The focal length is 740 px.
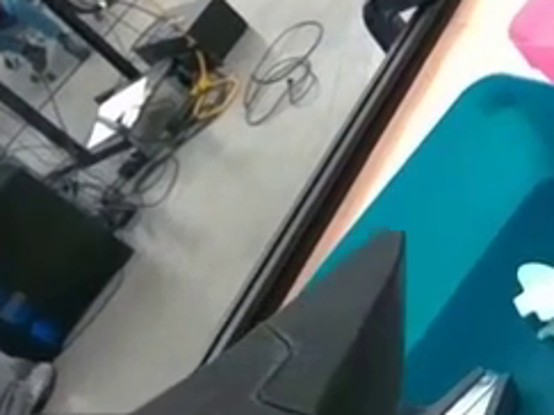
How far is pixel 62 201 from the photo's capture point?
2789 millimetres

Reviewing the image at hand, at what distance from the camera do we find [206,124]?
10.638 ft

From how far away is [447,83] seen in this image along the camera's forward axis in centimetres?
49.2

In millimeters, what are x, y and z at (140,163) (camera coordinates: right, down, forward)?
(-578, -204, 3430)

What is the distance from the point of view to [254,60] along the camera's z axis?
333.3 cm

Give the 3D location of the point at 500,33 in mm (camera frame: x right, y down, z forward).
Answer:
(152, -120, 484)

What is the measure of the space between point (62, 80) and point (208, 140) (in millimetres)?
1592

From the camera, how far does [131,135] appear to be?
132.90 inches

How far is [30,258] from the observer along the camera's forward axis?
273.5 centimetres

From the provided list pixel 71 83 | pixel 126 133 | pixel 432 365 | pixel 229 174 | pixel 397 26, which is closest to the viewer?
pixel 432 365

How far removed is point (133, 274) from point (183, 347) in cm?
61.7

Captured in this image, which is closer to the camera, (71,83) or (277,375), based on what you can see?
(277,375)

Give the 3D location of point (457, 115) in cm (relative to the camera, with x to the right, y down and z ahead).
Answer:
(8.7, -4.4, 34.7)

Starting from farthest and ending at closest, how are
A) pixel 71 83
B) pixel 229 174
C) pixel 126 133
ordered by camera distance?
pixel 71 83 > pixel 126 133 > pixel 229 174

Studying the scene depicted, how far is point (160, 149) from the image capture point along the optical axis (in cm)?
341.2

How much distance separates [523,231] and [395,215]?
0.221ft

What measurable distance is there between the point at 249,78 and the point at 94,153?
2.445 ft

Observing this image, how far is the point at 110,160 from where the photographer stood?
349.4 cm

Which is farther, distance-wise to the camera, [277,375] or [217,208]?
[217,208]

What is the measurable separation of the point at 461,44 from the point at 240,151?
7.745ft

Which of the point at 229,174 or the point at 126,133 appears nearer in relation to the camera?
the point at 229,174

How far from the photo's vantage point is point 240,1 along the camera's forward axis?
3.979 m

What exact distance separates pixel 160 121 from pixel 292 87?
82.0 cm
